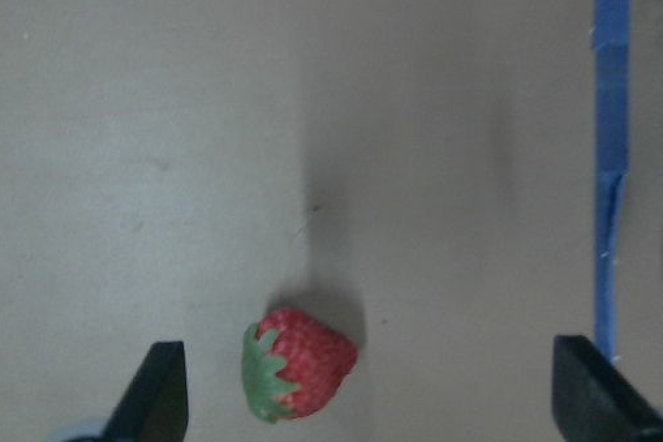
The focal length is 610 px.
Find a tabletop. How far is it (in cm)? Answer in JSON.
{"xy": [293, 81], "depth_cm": 19.0}
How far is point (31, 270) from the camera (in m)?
0.206
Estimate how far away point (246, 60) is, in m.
0.190
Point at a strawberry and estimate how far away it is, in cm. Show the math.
Pixel: (298, 363)
Opposite edges: (256, 414), (318, 321)
Size in pixels = √((318 − 256)² + (414 − 321)²) = 112 px
True size ≈ 3.3 cm
Depth = focal length × true size ÷ size in pixels = 610 × 3.3 ÷ 112 = 18.0 cm
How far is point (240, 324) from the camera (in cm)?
20.5
